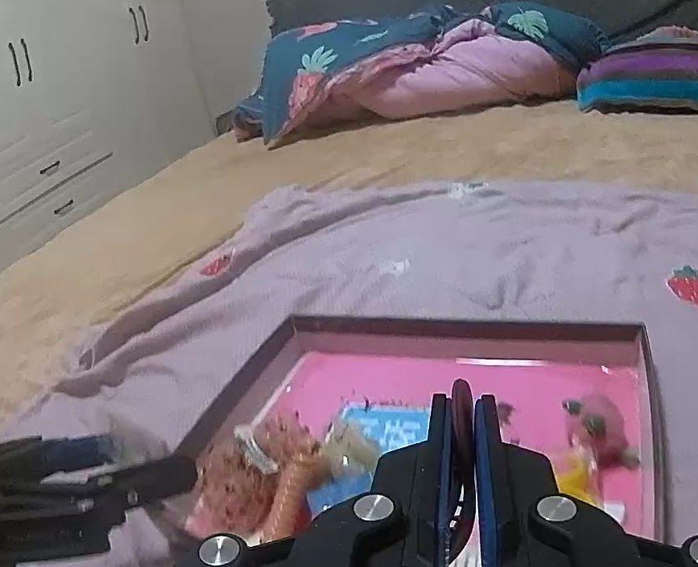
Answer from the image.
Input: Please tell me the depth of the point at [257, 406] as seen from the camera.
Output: Around 40.1 cm.
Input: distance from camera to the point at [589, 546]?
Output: Maybe 6.1 cm.
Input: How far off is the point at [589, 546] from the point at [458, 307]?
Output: About 39.5 cm, straight-line.
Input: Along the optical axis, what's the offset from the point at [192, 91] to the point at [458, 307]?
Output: Close to -230.8 cm.
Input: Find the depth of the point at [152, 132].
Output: It's about 255.8 cm away.
